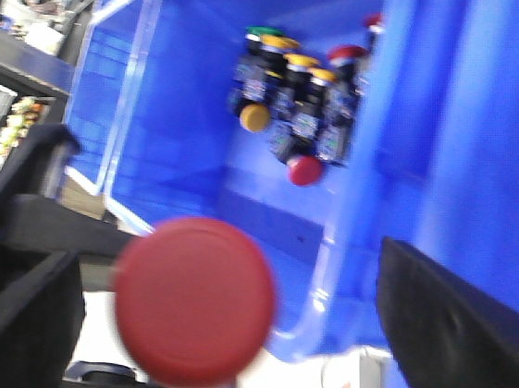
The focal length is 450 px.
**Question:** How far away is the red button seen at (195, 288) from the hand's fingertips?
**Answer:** 0.017 m.

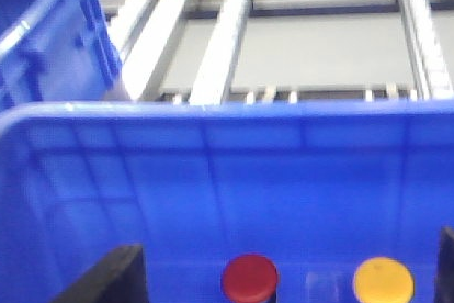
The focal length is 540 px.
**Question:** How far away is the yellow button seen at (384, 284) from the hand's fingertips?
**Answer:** 0.251 m.

